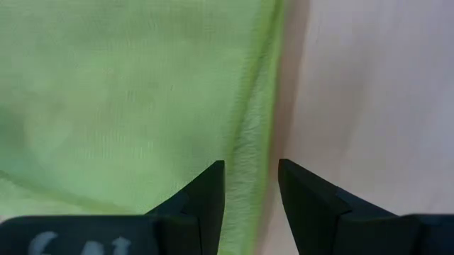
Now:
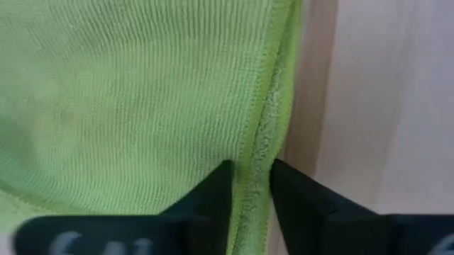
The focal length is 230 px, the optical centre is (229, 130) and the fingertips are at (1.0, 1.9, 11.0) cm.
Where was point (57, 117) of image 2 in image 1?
[51, 107]
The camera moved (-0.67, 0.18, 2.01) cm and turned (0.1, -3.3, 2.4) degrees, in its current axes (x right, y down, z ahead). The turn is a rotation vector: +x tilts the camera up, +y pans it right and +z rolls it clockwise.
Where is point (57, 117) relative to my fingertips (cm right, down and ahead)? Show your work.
Match in image 1: (51, 107)
Lens distortion: small, but the shift is too small to rely on once the turn is undone
Depth ≈ 11.8 cm
Right of the camera = (x − centre x) × depth ÷ focal length = (57 − 229) × 11.8 ÷ 230 = -8.8 cm
Down from the camera = (y − centre y) × depth ÷ focal length = (117 − 130) × 11.8 ÷ 230 = -0.7 cm
From the fingertips = (right, down, depth) − fingertips = (-8.8, -0.7, 11.8) − (1.0, 1.9, 11.0) = (-9.8, -2.6, 0.8) cm
Would the fingertips close on that exact spot? no
